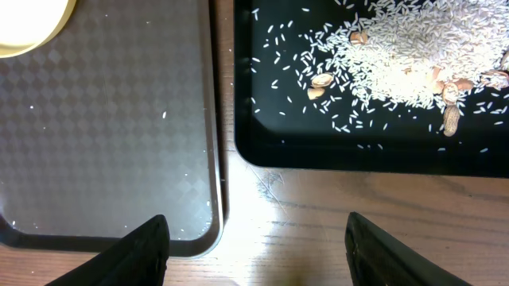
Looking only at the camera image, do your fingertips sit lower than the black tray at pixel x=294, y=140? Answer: Yes.
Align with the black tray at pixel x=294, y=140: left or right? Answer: I'd say right.
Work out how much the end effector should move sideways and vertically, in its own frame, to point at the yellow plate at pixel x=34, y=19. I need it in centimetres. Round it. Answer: It's 22 centimetres to the left and 8 centimetres up in the gripper's frame.
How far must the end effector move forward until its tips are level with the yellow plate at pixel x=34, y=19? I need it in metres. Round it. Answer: About 0.21 metres, forward only.
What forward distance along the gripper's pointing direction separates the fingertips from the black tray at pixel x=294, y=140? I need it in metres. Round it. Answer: Still 0.16 metres.
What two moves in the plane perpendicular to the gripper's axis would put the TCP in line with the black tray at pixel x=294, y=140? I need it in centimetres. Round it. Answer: The sideways and vertical offset from the gripper's axis to the black tray at pixel x=294, y=140 is 4 centimetres to the right and 3 centimetres down.
